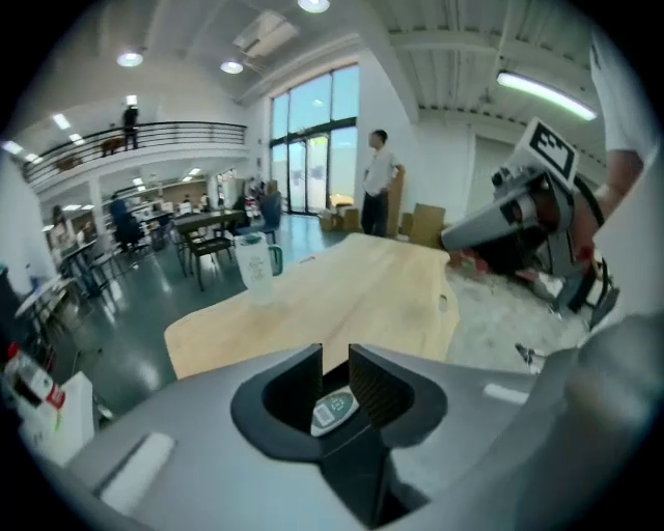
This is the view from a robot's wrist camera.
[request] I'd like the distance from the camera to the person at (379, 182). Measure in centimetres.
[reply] About 169.5 centimetres.
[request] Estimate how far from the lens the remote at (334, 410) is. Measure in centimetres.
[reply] I'd say 21.4 centimetres.
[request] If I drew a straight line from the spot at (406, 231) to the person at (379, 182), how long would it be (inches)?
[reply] That's roughly 64.7 inches.
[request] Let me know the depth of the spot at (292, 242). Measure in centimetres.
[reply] 263.9 centimetres or so.
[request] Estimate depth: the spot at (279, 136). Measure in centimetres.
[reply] 391.4 centimetres.
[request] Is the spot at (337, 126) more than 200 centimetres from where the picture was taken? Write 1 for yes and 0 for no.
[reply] 1
